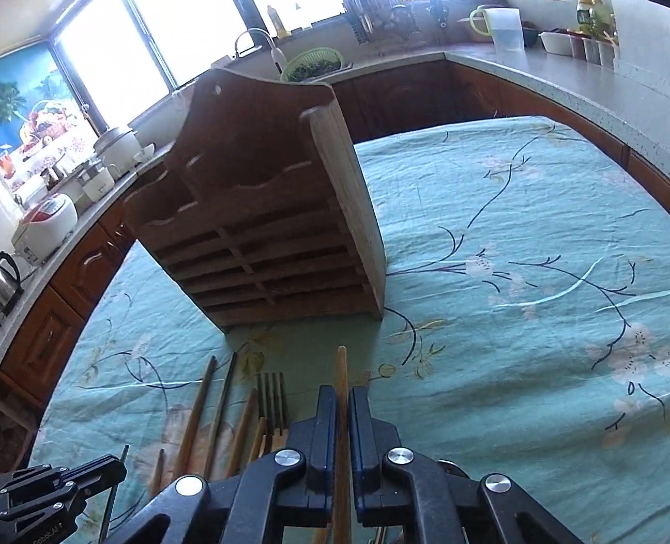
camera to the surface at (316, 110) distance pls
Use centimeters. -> About 13.9 cm
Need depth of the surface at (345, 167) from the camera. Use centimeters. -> About 17.1 cm
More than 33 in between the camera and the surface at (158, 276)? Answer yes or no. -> No
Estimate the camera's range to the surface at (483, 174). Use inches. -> About 11.8 in
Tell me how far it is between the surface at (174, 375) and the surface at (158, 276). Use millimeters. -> About 202 mm
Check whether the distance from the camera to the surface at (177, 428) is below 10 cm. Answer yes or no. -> No
